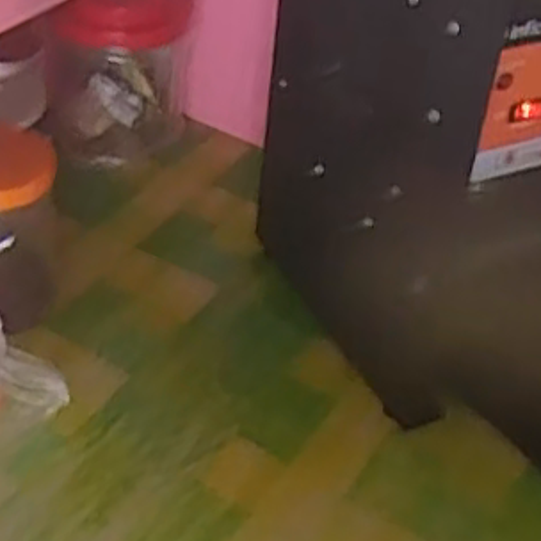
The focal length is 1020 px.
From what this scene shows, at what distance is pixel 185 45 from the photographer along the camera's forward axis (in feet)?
3.438

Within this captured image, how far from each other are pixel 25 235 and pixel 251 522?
29.6 cm

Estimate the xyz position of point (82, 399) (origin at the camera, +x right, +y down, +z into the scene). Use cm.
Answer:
(-14.3, 9.8, 77.7)

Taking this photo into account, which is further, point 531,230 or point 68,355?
point 531,230

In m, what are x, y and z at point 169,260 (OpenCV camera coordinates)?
(-0.091, -0.009, 0.920)

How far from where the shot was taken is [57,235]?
0.860 metres

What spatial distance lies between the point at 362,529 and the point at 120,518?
170 mm

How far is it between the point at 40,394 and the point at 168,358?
0.383ft

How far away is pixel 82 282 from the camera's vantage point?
0.855 m

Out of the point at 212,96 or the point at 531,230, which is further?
the point at 212,96

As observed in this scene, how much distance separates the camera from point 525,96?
66.2cm

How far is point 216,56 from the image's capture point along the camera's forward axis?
3.470ft

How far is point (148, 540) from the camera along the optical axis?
71.9 cm

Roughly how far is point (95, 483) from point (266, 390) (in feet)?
0.525

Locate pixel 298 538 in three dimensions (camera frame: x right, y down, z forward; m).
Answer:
(0.018, 0.186, 0.735)

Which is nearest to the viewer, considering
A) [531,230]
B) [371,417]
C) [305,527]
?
[305,527]

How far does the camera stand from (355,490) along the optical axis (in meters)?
0.772

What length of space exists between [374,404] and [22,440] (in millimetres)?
278

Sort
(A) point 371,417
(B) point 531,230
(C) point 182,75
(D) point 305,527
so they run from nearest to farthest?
(D) point 305,527 < (A) point 371,417 < (B) point 531,230 < (C) point 182,75

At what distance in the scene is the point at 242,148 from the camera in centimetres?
111.1

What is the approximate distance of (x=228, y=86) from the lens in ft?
3.598

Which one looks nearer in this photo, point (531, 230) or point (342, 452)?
point (342, 452)

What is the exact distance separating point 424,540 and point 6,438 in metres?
0.307
